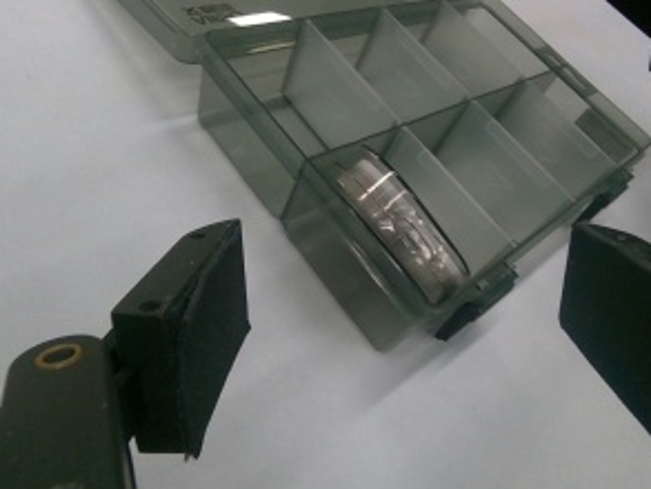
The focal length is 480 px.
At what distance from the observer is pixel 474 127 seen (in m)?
0.215

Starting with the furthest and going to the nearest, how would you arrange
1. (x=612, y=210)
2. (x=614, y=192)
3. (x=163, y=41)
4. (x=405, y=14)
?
(x=612, y=210) → (x=405, y=14) → (x=614, y=192) → (x=163, y=41)

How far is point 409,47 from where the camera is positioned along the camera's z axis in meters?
0.225

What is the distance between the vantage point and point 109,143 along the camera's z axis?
0.189 metres

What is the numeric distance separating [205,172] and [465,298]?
0.112 metres

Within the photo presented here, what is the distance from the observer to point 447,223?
0.604 ft

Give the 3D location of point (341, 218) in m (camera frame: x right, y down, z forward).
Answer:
(0.005, -0.008, 0.154)

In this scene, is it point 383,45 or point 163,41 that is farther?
point 383,45

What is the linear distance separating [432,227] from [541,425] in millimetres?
92

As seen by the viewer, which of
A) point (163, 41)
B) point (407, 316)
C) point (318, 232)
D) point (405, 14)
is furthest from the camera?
point (405, 14)

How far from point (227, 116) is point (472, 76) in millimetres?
144

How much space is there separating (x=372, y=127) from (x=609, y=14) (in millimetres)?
389

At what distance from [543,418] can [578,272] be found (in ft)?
0.414

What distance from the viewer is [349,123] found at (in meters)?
0.207

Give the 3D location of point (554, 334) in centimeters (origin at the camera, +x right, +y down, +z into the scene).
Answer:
(10.1, 4.0, 20.7)

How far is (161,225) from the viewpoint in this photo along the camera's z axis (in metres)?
0.177

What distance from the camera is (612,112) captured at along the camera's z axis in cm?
25.8

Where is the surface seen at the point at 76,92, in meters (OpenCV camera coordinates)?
(-0.099, -0.060, 0.197)

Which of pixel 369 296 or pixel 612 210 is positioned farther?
pixel 612 210

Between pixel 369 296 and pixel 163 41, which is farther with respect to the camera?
pixel 163 41

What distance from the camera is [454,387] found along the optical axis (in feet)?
0.581

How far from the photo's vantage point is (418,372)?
6.93 inches

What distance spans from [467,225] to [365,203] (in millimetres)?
49
